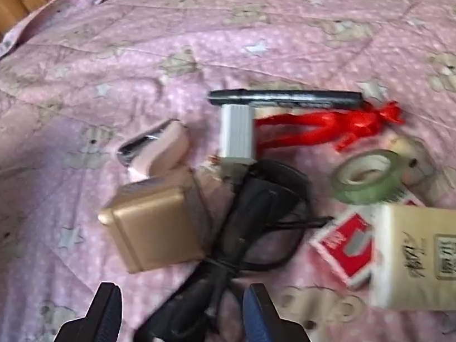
To make the centring error on the green tape roll worse, should the camera be rotated left or right? Answer: left
If the red packet seen at (347, 249) were nudged slightly rightward in the image, would it get farther sideways from the tissue pack? Answer: no
In a depth image where larger numbers mean farther from the camera, which would have the larger value, the tissue pack or the white block seen at (237, 131)? Answer: the white block
Viewing this photo upside down, on which side of the tissue pack does the red packet seen at (347, 249) appear: left or right? Answer: right
Should a rope on the green tape roll be pulled rightwards to centre it in the frame? Answer: no
Suppose the image is mirrored top-to-bottom; is the green tape roll then positioned lower in it than the tissue pack? Answer: yes
